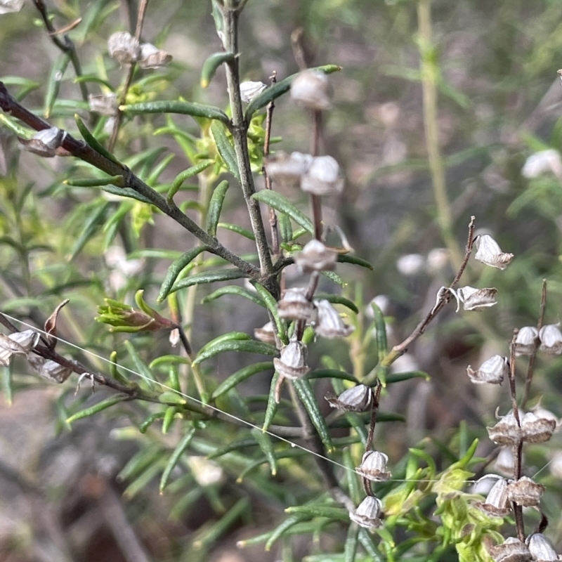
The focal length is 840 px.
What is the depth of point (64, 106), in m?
0.167
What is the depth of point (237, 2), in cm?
10.4
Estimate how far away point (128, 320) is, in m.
0.130
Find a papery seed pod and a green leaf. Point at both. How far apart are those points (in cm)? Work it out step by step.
Papery seed pod: pixel (353, 399), depth ≈ 12.6 cm
Green leaf: pixel (177, 109), depth ≈ 11.0 cm
Difference across the image ≈ 4.7 cm
Depth difference = 12.6 - 11.0 = 1.6 cm
Total distance = √(difference across the image² + depth difference²) = √(4.7² + 1.6²) = 5.0 cm
